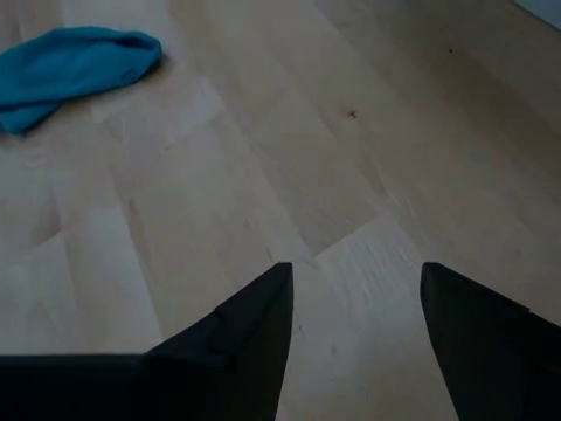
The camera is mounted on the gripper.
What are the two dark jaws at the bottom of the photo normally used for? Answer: Gripping objects
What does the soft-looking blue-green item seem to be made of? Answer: Fabric
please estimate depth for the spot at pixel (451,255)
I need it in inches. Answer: 6.5 in
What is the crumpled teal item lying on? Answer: A light wooden surface
